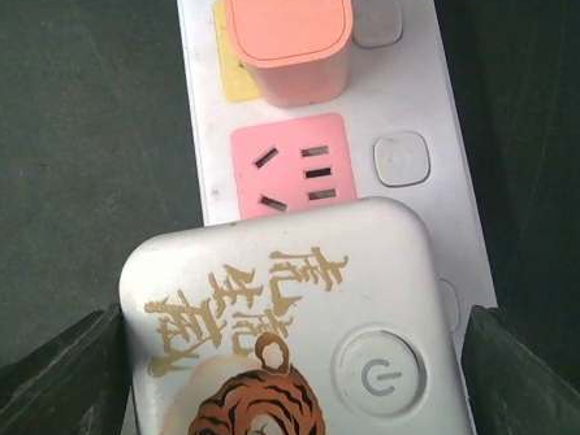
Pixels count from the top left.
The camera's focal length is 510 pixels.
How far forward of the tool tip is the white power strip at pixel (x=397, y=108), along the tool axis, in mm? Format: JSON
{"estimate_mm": 67}
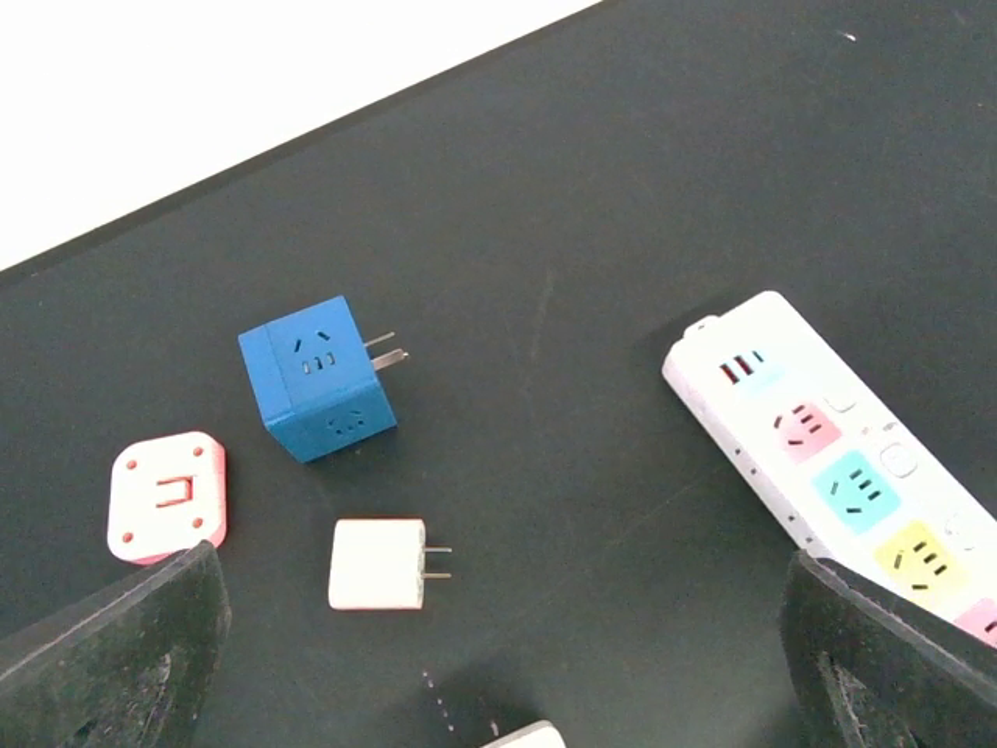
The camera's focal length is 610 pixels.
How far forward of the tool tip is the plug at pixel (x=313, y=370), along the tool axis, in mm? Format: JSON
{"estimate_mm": 202}
